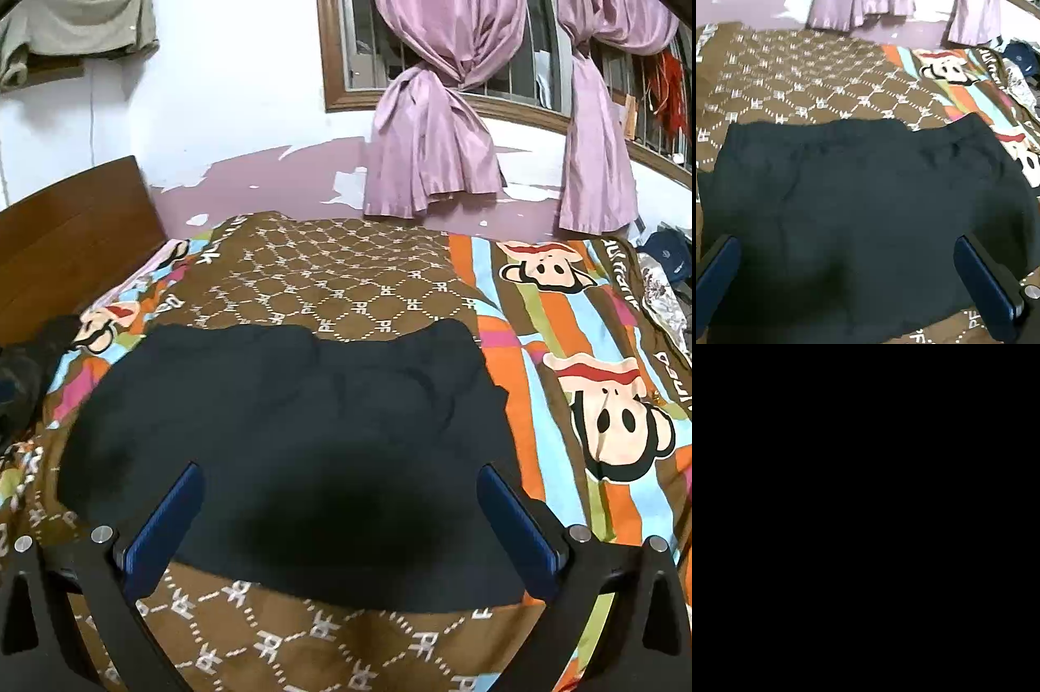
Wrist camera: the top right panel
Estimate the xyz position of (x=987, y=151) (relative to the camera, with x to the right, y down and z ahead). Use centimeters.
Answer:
(20.9, -3.3, 40.5)

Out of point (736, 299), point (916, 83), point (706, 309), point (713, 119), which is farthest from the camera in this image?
point (916, 83)

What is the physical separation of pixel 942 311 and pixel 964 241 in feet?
0.703

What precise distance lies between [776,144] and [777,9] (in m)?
0.968

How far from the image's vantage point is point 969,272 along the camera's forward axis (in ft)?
0.300

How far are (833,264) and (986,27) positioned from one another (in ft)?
4.843

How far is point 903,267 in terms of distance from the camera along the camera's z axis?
0.806 feet

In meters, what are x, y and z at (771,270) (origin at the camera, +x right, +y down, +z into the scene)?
(-0.084, 0.088, 0.200)

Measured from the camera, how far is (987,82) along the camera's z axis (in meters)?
1.030

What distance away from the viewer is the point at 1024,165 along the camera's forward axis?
67.5cm

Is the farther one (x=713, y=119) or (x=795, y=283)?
(x=713, y=119)

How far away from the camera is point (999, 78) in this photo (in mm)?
1102

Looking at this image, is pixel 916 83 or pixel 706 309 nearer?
pixel 706 309

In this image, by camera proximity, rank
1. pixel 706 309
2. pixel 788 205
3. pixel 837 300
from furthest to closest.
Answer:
pixel 788 205 → pixel 837 300 → pixel 706 309

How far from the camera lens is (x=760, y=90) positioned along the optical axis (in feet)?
1.723

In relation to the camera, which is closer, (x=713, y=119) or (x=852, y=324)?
(x=852, y=324)

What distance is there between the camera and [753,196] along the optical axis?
9.21 inches

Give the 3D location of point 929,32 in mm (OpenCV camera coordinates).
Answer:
(348, -745, 1195)

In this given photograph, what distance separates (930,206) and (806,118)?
0.344 m

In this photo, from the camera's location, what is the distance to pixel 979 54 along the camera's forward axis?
116.4 cm

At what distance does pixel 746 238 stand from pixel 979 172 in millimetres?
336

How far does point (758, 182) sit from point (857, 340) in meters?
0.190

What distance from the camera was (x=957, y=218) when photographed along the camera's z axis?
0.304 meters
